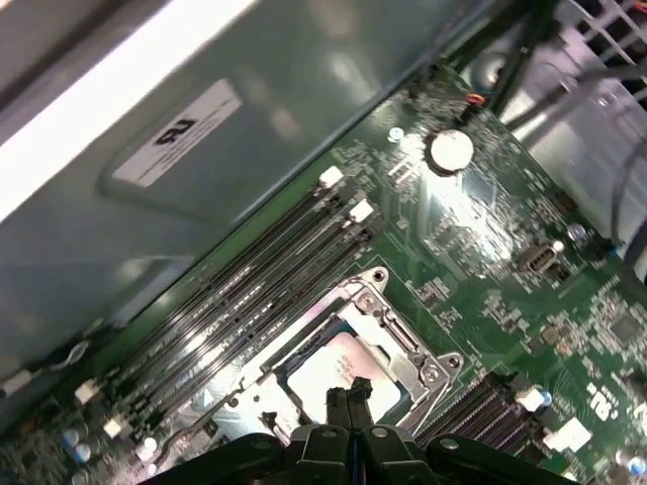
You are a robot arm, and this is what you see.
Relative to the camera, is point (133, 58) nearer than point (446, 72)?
Yes
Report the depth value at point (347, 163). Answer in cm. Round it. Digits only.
20
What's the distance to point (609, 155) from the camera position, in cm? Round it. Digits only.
21
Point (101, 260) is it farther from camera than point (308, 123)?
No
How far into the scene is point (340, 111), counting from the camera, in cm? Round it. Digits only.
17
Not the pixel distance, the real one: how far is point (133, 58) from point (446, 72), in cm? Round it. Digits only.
18
